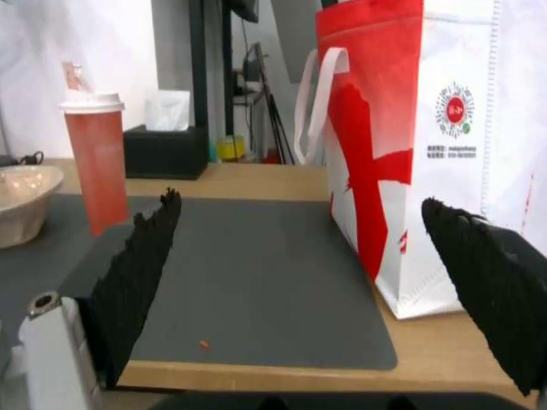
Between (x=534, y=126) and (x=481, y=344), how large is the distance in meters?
0.201

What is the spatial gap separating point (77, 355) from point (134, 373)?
0.964 ft

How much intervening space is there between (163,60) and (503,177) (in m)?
0.912

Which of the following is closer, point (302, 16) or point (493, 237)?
point (493, 237)

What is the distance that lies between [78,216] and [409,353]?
625 mm

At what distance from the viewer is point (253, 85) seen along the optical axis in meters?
2.426

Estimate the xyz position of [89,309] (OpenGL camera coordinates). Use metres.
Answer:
(-0.045, -0.019, -0.070)

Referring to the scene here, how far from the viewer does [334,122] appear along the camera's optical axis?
1.365 feet

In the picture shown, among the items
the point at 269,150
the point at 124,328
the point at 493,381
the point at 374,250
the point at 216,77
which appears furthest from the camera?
the point at 269,150

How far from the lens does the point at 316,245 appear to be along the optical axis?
0.512m

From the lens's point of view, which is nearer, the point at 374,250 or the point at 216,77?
the point at 374,250

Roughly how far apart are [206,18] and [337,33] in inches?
37.19

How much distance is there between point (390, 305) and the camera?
1.214 feet

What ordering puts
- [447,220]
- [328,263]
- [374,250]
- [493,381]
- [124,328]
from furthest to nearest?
[328,263] > [374,250] > [493,381] > [447,220] > [124,328]

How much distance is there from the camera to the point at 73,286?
73 millimetres

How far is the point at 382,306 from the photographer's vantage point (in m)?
0.388

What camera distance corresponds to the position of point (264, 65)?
2855 mm

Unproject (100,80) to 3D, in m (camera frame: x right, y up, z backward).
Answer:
(-0.543, 0.293, -0.902)

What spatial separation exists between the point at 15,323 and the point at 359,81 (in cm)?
47.4

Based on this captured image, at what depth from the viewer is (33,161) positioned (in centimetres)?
86.5

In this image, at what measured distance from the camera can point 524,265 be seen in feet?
0.255

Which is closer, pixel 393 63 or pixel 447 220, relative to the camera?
pixel 447 220

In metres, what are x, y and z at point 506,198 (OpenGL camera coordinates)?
(0.277, 0.006, -0.337)
